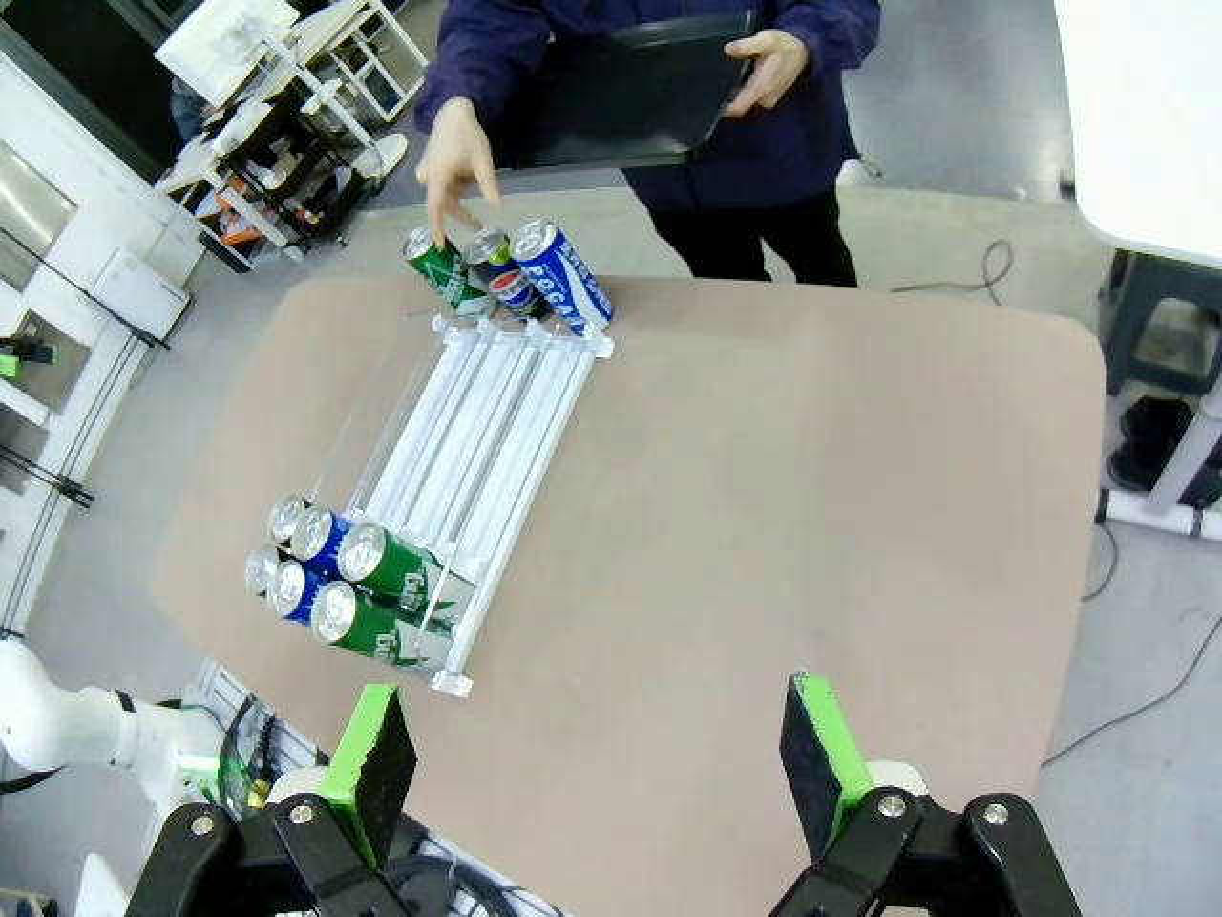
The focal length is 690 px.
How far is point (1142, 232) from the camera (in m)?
0.503
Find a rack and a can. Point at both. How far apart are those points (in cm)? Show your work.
Rack: at (451, 476), depth ≈ 71.6 cm
Can: at (558, 272), depth ≈ 64.3 cm
Offset across the image ≈ 22.8 cm
Depth offset = 71.6 − 64.3 = 7.3 cm
Straight-line distance = √(offset across the image² + depth offset²) = √(22.8² + 7.3²) = 23.9 cm
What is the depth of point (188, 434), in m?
2.878
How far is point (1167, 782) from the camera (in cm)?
91.8
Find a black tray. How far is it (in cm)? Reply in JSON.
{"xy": [634, 96], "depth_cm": 60.5}
